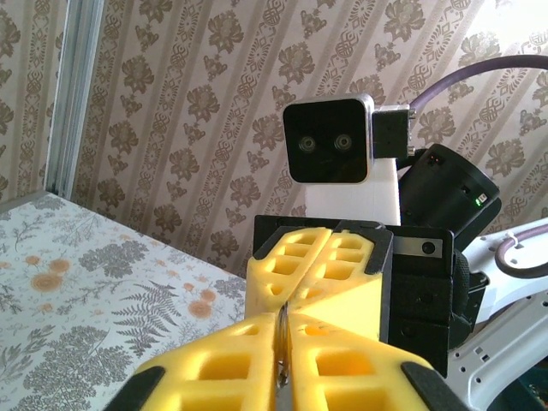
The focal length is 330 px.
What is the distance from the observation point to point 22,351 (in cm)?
40.5

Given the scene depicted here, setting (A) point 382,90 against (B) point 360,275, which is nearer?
(B) point 360,275

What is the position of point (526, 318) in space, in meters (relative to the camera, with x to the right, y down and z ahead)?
(0.286, 0.129, 0.379)

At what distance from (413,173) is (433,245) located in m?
0.086

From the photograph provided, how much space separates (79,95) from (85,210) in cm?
23.5

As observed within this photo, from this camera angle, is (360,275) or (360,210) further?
(360,210)

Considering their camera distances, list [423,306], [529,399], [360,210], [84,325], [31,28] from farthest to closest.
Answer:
[529,399], [31,28], [84,325], [360,210], [423,306]

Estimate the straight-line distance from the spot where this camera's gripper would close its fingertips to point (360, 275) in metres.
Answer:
0.034

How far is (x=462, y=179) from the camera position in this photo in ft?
0.702

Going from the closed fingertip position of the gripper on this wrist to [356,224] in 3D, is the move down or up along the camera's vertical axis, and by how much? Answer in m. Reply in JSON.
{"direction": "up", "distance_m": 0.026}

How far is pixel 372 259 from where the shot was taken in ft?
0.399

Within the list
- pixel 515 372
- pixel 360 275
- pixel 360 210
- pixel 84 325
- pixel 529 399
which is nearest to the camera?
pixel 360 275

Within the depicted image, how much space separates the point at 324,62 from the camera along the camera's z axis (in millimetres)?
600

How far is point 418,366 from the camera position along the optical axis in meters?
0.063

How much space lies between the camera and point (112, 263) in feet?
1.952

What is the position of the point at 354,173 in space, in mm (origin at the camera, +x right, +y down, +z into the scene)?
(39, -16, 167)

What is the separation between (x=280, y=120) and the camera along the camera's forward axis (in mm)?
646

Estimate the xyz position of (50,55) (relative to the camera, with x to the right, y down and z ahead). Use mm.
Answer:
(-417, -277, 606)

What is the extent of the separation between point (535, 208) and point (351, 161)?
65.7 cm

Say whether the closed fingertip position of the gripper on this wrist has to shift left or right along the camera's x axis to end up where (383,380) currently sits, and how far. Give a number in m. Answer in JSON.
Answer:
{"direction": "right", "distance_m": 0.017}

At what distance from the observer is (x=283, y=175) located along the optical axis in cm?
68.3

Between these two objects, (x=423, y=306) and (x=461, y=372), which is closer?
(x=423, y=306)

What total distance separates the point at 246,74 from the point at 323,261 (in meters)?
0.576

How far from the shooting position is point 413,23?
560 millimetres

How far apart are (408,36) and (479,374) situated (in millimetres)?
521

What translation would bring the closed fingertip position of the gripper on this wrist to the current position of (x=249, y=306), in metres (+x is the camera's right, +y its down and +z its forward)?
(-0.011, 0.001, 0.023)

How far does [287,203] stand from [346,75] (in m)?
0.272
